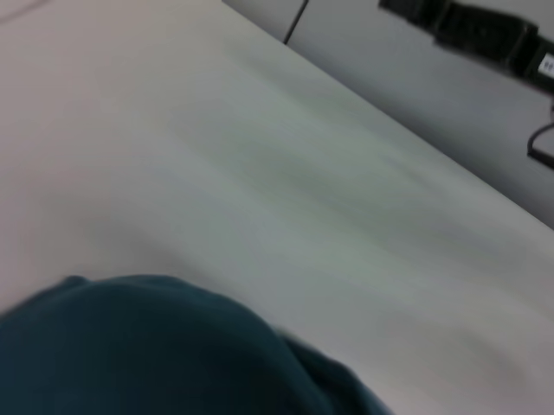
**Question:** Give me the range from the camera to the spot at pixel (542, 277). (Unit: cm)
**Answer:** About 52.3 cm.

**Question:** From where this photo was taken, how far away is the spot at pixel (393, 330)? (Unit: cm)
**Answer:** 41.3 cm or so.

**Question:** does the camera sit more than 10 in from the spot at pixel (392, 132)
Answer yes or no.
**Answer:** yes

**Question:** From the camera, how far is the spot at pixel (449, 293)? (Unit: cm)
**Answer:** About 46.0 cm.

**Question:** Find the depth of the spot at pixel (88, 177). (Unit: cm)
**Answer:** Maybe 38.5 cm.

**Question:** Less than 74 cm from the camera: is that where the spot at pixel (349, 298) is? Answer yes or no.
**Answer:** yes

